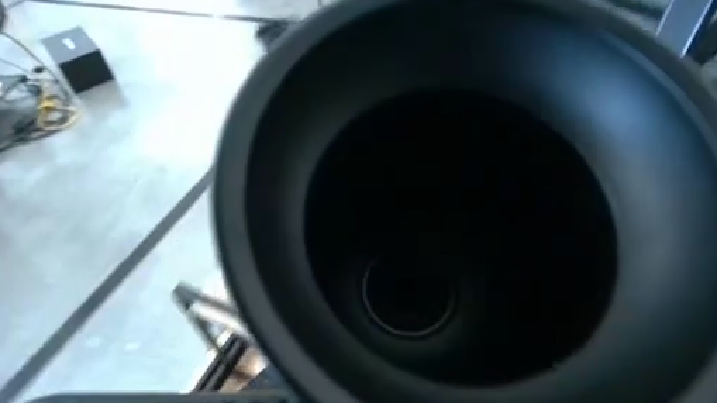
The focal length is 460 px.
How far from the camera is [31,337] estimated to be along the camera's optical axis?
5.270ft

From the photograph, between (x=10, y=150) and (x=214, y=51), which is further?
(x=214, y=51)

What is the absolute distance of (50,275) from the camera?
5.982ft

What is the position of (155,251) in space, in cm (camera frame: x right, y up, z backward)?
(-86.3, -21.2, -187.6)

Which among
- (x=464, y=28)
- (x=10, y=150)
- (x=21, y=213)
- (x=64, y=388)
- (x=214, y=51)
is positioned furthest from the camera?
(x=214, y=51)

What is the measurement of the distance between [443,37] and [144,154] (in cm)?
258.2

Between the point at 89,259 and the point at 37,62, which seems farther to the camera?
the point at 37,62

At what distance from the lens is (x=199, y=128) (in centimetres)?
248.5

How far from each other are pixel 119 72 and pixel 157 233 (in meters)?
1.647

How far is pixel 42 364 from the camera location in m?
1.528

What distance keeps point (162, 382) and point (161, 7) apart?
3269 millimetres

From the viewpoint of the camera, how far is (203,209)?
6.659 feet

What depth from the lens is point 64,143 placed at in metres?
2.515

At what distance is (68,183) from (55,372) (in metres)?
1.109

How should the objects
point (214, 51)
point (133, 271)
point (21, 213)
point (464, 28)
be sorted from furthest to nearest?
point (214, 51), point (21, 213), point (133, 271), point (464, 28)

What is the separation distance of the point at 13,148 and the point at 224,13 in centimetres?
177.5

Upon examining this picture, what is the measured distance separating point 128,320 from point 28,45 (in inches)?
117.19

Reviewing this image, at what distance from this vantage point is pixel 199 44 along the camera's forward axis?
3.178 m

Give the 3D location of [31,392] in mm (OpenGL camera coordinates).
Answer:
(-1115, -650, -1451)

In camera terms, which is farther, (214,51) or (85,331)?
(214,51)

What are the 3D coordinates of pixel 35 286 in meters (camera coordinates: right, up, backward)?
(-1.338, -0.352, -1.785)

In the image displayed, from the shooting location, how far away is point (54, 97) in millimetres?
2851

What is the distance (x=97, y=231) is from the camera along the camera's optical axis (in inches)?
78.31
